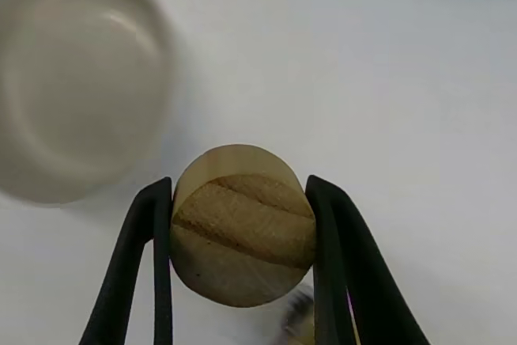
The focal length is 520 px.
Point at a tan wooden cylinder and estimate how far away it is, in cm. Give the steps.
Position in the image: (241, 225)
Edge pixels: (171, 226), (315, 226)
Size in the image = 315 - 171 = 144 px
True size ≈ 3.2 cm
Depth = focal length * true size / size in the image = 520 * 3.2 / 144 = 11.6 cm
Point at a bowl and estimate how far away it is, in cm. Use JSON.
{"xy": [52, 66], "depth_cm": 27.6}
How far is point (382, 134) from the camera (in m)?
0.27
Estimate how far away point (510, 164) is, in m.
0.26
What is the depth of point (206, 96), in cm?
27.6
